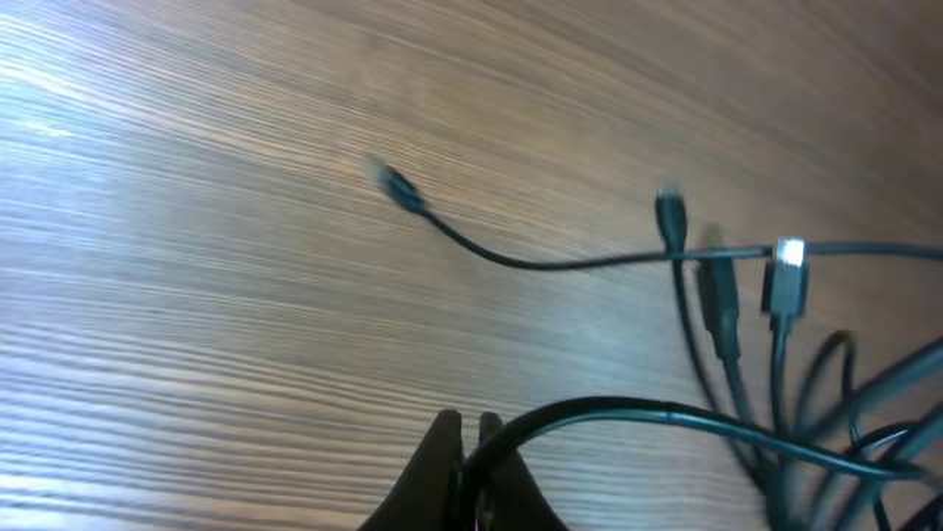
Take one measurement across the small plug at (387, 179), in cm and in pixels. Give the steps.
Actual size ≈ 5.1 cm
Opposite edges: (366, 160), (424, 211)
Size in pixels = √((424 - 366)² + (211 - 160)²) = 77 px
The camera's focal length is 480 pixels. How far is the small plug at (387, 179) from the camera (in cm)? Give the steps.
Depth = focal length · actual size / size in pixels = 480 · 5.1 / 77 = 31.8 cm
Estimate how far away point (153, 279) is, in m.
0.279
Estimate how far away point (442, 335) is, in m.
0.343
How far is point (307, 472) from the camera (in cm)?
31.7
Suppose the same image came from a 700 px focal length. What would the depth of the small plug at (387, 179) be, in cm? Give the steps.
Depth = focal length · actual size / size in pixels = 700 · 5.1 / 77 = 46.4 cm
